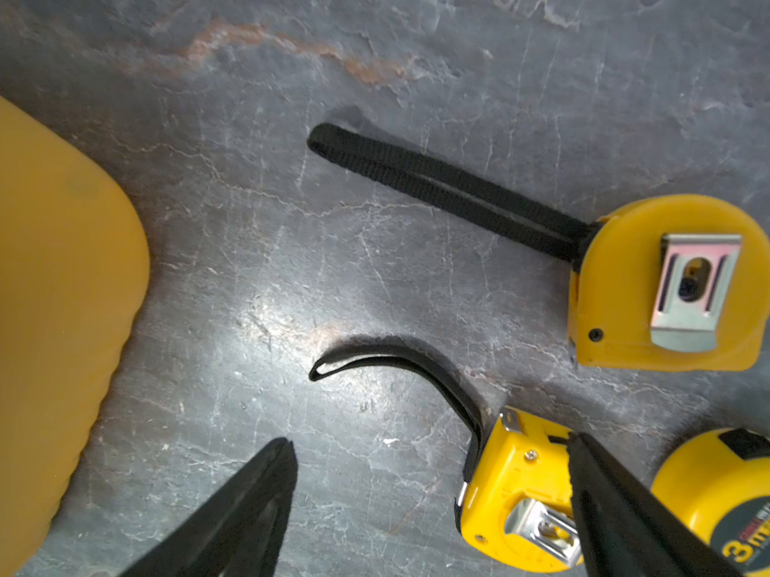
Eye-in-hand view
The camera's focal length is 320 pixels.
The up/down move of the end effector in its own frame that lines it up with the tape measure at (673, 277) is 1.8 in up.
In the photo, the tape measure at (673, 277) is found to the right of the gripper.
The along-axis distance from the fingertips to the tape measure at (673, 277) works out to 1.1 in.
